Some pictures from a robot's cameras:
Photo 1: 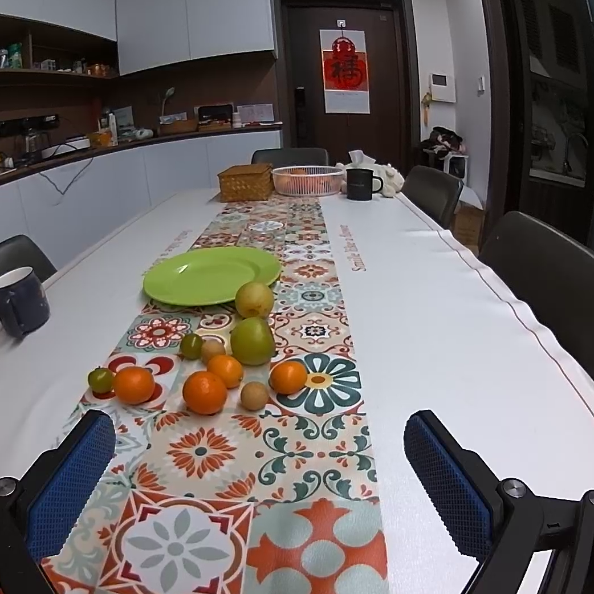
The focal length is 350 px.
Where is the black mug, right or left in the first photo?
left
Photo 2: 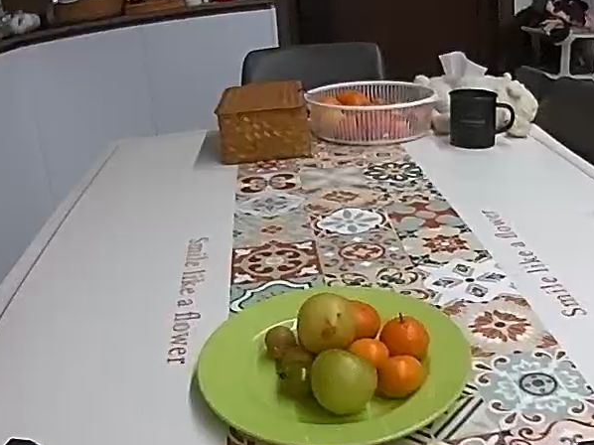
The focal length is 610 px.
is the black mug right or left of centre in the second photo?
right
